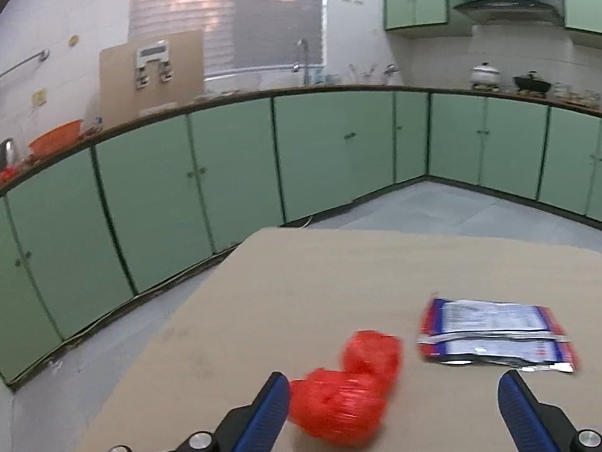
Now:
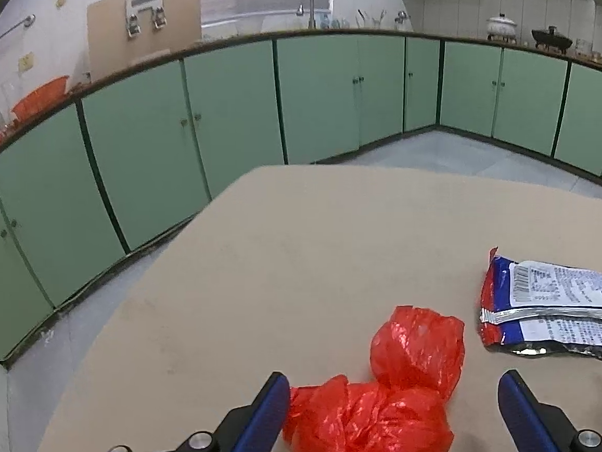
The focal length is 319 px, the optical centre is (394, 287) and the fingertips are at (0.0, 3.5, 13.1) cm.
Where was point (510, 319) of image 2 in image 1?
[441, 340]
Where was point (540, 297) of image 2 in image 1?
[468, 325]
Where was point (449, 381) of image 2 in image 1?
[386, 373]
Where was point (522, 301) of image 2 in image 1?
[452, 328]
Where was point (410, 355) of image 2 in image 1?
[362, 356]
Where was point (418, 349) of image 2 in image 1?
[367, 353]
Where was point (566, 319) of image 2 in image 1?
[485, 339]
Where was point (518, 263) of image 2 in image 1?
[453, 302]
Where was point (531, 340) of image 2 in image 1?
[455, 353]
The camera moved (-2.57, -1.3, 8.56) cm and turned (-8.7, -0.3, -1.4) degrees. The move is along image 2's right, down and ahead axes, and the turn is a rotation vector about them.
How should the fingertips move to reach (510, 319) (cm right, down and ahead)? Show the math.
In image 1: (441, 340)
Lens distortion: small
With the camera's turn undone = (441, 340) rotated by (8.7, 0.3, 1.4) degrees = (441, 292)
Parallax in x = 441 - 510 = -69 px
Pixels from centre = 441 - 394 = 47 px
Depth = (focal length × move right - pixels from centre × move ahead) / parallax = (319 × (-2.57) - 47 × 8.56) / (-69) = (-819.83 - 402.32) / (-69) = -1222.15 / (-69) = 17.7 cm
Right of the camera ≈ 6.8 cm
Down from the camera ≈ 1.9 cm
From the fingertips = (right, down, depth) - fingertips = (6.8, 1.9, 17.7) - (0.0, 3.5, 13.1) = (6.8, -1.6, 4.6) cm
Is that point where the fingertips would close? no
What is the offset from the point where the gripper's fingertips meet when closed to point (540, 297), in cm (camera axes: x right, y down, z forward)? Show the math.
In image 1: (468, 325)
Lens distortion: too large to triangulate
Depth ≈ 18.1 cm
Right of the camera ≈ 9.0 cm
Down from the camera ≈ 0.6 cm
From the fingertips = (right, down, depth) - fingertips = (9.0, 0.6, 18.1) - (0.0, 3.5, 13.1) = (9.0, -2.9, 5.0) cm
Is that point where the fingertips would close? no
